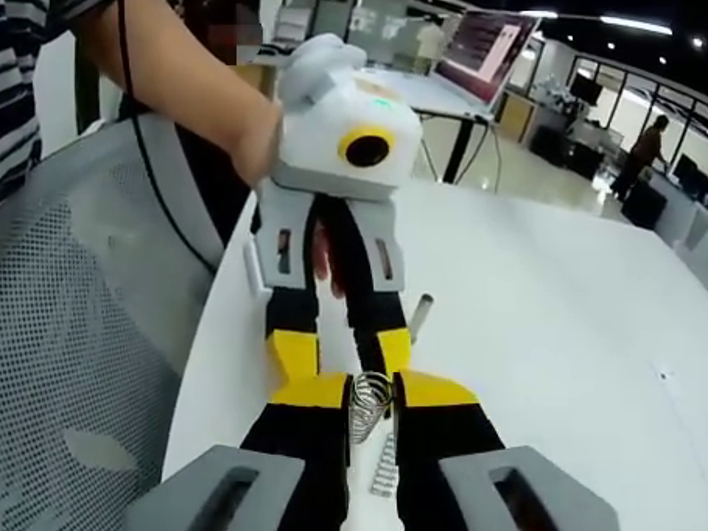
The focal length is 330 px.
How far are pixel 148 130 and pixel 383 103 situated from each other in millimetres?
227

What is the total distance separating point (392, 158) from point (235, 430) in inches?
8.44

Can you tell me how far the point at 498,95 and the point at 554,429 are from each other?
0.576m

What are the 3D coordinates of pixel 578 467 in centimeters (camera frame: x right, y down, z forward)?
(20.4, 19.6, 21.1)

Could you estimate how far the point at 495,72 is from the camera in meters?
0.548

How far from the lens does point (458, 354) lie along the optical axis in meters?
0.311

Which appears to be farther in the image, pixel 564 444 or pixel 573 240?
pixel 573 240

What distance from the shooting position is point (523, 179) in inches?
119.93

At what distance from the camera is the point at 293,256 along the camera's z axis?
16.7 centimetres

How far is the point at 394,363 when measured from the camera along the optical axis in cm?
16.2

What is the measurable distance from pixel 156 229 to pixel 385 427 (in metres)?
0.262

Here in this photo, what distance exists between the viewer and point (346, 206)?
0.190m

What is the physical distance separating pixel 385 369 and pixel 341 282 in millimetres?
61

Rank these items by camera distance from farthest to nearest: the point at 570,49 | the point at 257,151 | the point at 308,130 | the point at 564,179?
the point at 570,49
the point at 564,179
the point at 257,151
the point at 308,130

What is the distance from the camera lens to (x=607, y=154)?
347.7 cm

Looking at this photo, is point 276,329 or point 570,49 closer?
point 276,329

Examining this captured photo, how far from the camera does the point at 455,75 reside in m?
0.695

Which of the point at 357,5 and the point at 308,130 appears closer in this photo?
the point at 308,130

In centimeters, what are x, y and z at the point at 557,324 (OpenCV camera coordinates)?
(26.3, 8.3, 36.7)

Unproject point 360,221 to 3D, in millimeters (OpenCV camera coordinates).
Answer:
(4, -25, 188)

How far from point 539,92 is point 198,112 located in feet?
16.697

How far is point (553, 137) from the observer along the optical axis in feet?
12.132

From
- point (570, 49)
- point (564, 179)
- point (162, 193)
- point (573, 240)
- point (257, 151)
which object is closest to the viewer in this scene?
point (257, 151)
